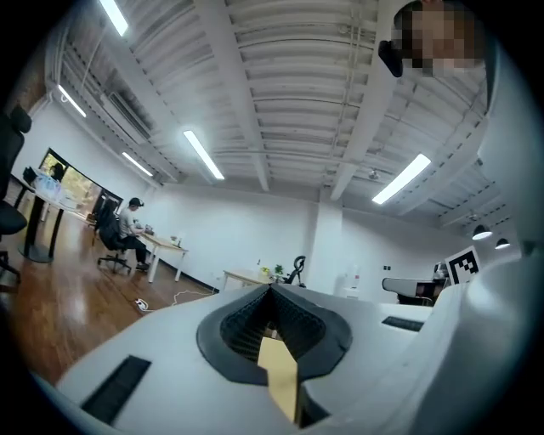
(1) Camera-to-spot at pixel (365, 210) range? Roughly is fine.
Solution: I'd say 2.4 meters.
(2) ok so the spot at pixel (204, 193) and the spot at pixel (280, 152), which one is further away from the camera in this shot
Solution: The spot at pixel (204, 193) is farther.
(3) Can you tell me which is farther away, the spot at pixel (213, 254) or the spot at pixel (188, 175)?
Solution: The spot at pixel (188, 175) lies farther out.
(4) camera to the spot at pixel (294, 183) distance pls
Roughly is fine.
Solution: I'd say 2.8 meters.
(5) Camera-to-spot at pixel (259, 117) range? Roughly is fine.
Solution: Around 1.6 meters.
